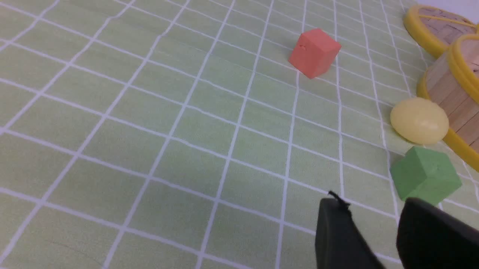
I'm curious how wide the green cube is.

5.2 cm.

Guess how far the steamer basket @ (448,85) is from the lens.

37.5 cm.

